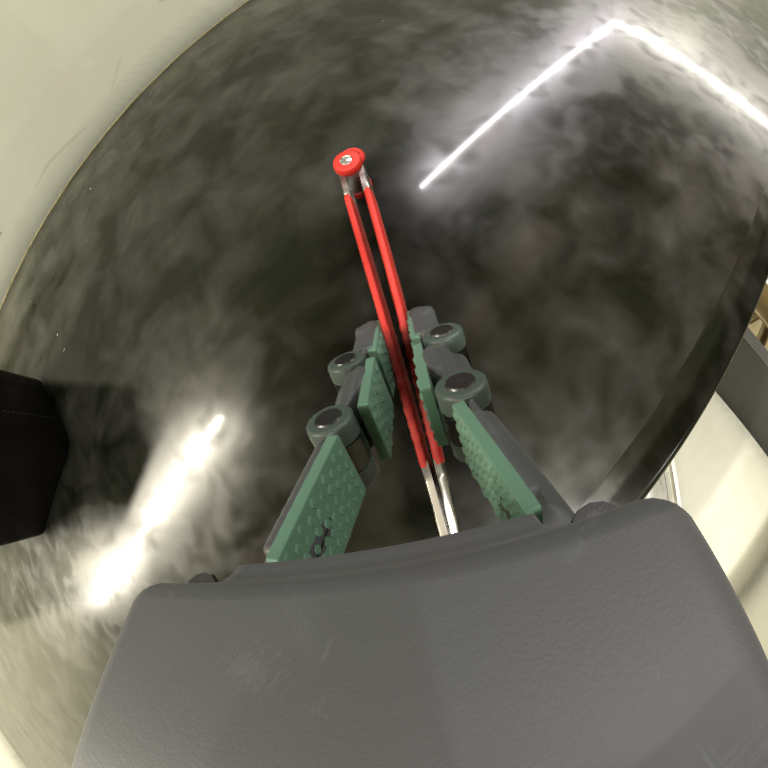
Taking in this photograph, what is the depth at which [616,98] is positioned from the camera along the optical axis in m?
0.184

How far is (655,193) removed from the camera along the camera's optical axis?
0.570 feet

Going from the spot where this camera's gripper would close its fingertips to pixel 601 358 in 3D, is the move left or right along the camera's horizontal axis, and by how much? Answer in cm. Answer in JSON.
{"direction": "right", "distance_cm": 10.3}

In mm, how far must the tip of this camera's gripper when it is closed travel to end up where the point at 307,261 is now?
91

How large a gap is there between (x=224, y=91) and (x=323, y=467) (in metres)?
0.357

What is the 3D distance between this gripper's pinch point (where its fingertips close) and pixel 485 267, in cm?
7.0

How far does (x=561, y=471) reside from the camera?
0.566ft

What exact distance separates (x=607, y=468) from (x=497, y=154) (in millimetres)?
189

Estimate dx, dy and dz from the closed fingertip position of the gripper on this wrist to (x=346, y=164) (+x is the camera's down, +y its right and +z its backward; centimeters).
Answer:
(-10.5, -2.8, -1.4)

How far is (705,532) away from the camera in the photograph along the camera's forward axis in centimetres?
29.4

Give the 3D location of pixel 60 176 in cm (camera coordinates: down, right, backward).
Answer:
(-24.7, -38.5, -29.5)

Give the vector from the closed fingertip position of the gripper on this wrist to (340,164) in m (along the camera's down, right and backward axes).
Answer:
(-0.105, -0.031, -0.014)

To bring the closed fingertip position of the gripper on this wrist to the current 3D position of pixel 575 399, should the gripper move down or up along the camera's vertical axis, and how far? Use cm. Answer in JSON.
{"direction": "down", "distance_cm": 2.1}

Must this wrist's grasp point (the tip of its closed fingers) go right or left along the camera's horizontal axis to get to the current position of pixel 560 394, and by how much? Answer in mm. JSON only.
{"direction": "right", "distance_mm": 80}

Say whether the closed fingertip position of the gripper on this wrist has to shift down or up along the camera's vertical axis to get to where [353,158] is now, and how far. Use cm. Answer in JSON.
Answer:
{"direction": "up", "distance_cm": 10.8}

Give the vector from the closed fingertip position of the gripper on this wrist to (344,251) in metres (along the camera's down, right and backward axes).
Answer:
(-0.063, -0.030, -0.041)

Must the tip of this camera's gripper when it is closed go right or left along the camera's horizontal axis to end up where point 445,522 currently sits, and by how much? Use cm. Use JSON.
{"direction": "right", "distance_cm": 2.1}

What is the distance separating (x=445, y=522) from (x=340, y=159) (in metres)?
0.195

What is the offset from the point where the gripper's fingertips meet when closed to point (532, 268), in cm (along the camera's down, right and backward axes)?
(-4.8, 7.0, -1.7)

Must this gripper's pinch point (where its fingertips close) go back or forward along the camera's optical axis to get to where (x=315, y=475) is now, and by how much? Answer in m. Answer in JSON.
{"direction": "back", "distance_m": 0.073}
